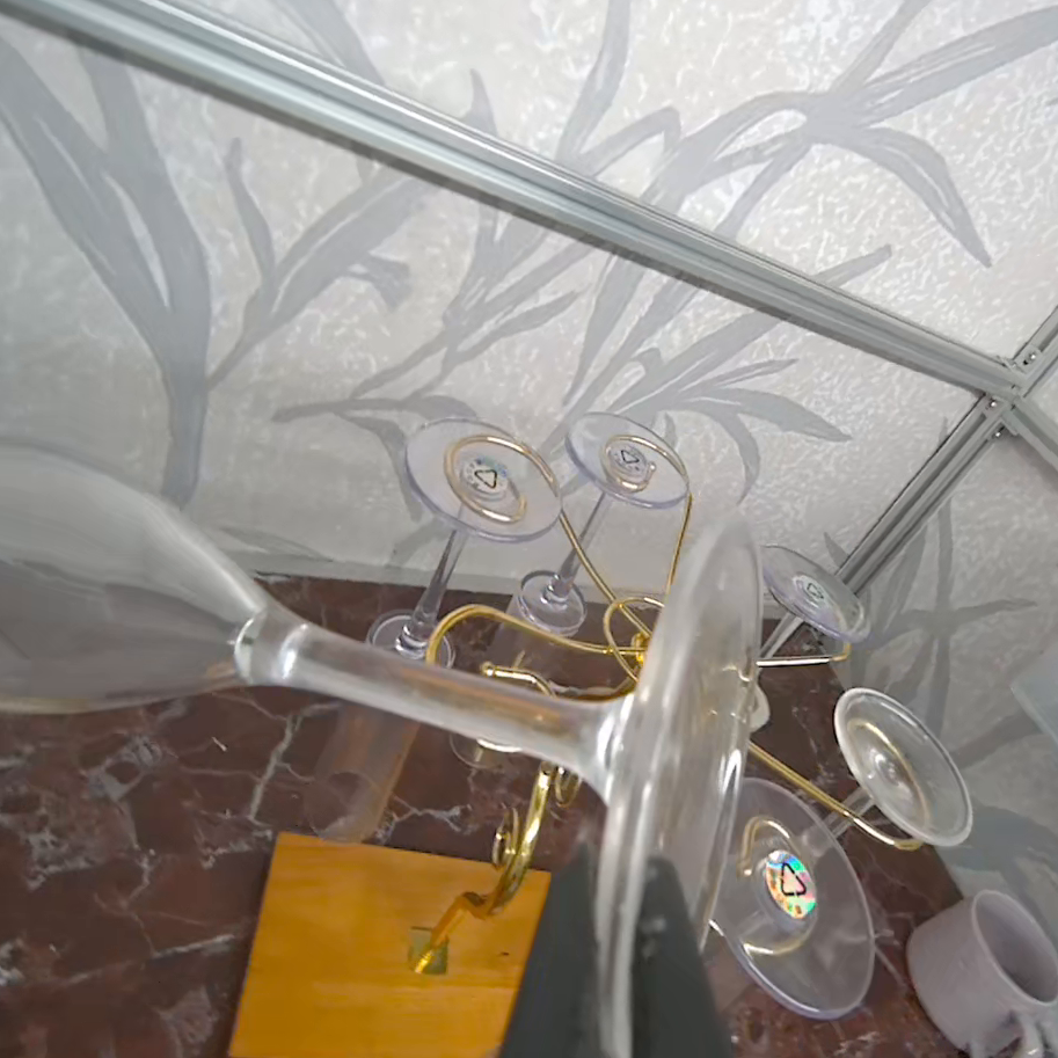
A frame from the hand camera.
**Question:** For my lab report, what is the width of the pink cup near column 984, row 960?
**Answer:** About 4.9 inches across.

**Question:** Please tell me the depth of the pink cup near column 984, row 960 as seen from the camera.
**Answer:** It's about 25.6 inches away.

